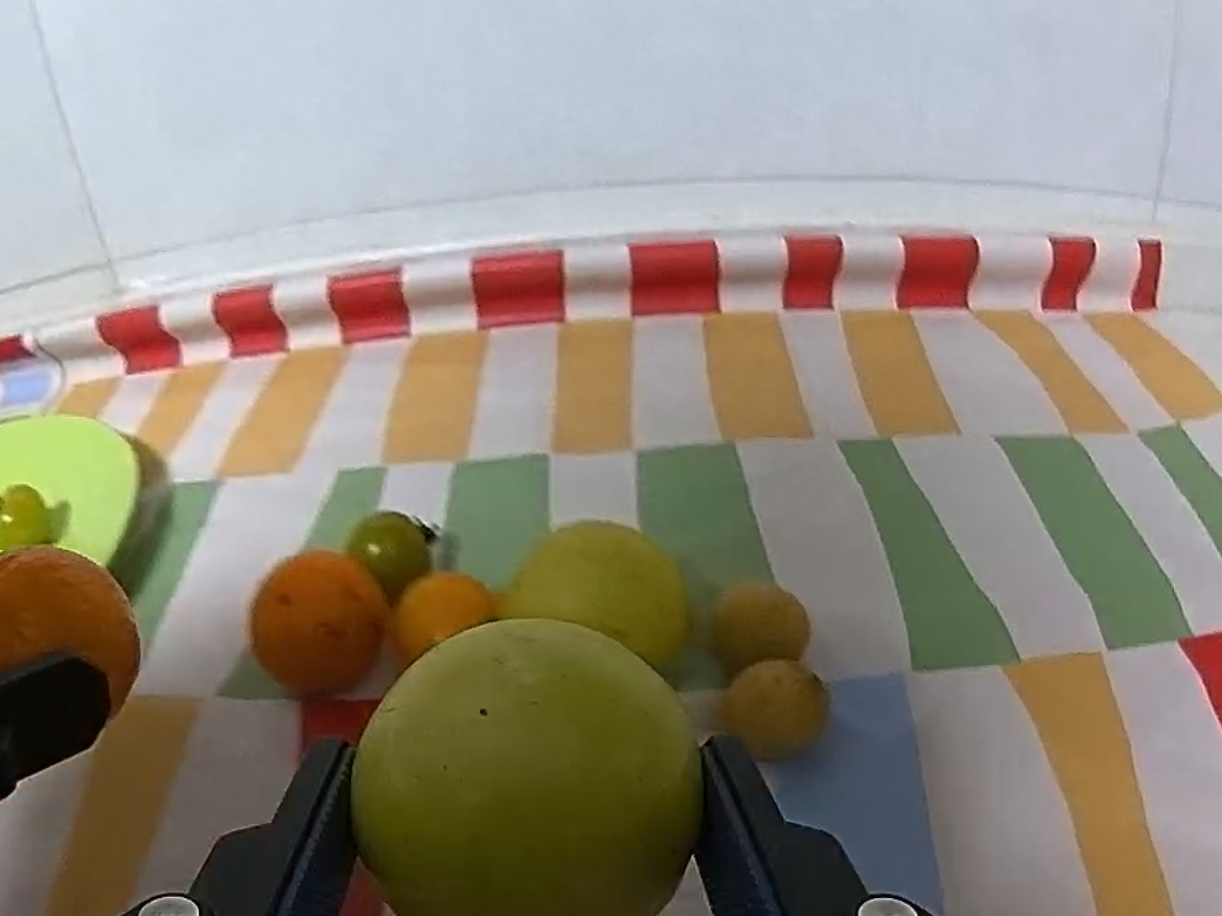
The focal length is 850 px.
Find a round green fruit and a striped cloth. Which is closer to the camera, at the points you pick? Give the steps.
Round green fruit: pixel (524, 775), depth ≈ 9.2 cm
Striped cloth: pixel (1148, 689), depth ≈ 20.1 cm
Compare the depths: 9.2 < 20.1
Answer: round green fruit
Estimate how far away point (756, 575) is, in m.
0.261
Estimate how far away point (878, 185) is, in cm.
36.9
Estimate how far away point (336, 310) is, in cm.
40.6
